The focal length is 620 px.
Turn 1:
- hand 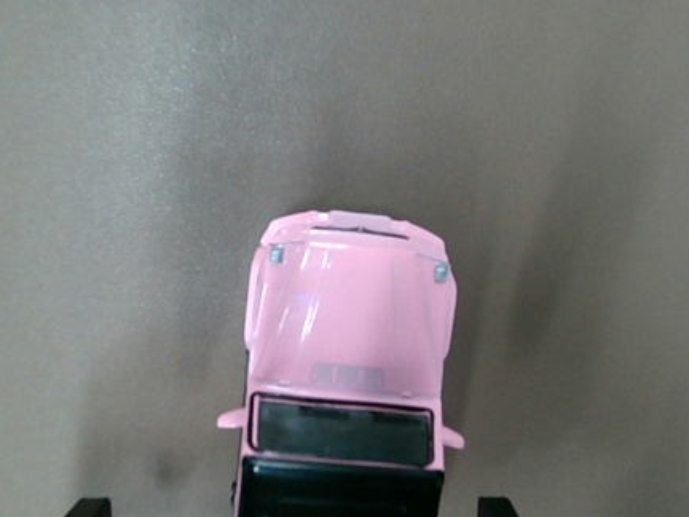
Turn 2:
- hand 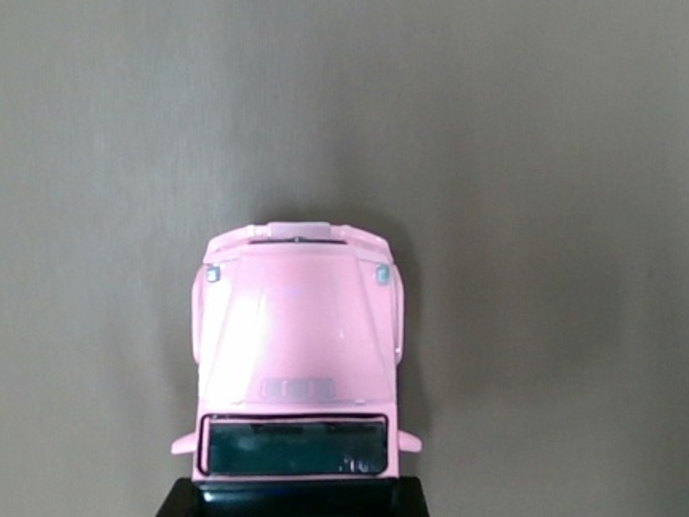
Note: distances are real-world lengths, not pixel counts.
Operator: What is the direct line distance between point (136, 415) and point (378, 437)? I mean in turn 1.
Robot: 3 inches
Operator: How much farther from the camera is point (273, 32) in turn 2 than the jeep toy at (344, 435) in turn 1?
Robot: 2 inches
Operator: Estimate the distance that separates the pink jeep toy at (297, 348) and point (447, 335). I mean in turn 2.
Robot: 3 inches
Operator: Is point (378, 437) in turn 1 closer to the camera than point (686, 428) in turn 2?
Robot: Yes
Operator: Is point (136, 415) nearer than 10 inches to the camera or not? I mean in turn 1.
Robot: Yes
